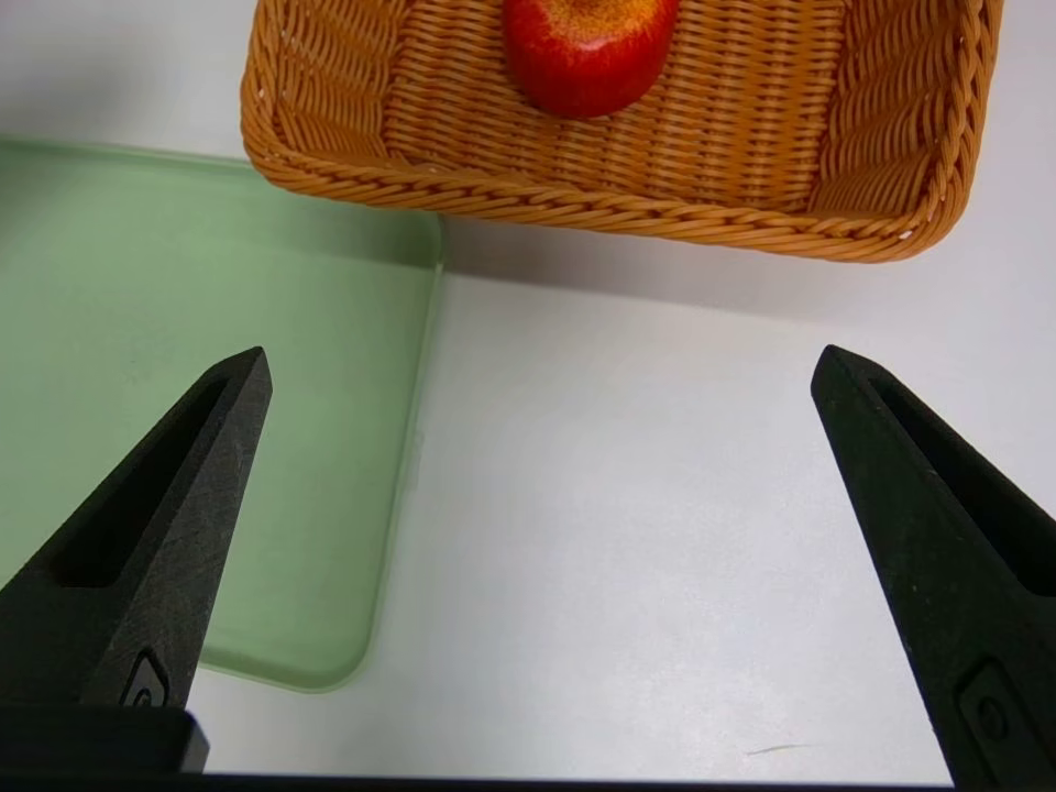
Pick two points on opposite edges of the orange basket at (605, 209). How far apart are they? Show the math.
Real size ≈ 29.1 cm
Opposite edges: (242, 132), (983, 132)
Size in the image = 983 − 242 = 741 px
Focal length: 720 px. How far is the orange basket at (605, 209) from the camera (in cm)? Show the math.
Distance from the camera = focal length × real size / size in the image = 720 × 29.1 / 741 = 28.3 cm
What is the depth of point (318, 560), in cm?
37.6
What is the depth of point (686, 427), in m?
0.358
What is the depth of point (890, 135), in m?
0.296
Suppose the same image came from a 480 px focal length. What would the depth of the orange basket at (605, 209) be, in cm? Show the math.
Distance from the camera = focal length × real size / size in the image = 480 × 29.1 / 741 = 18.9 cm
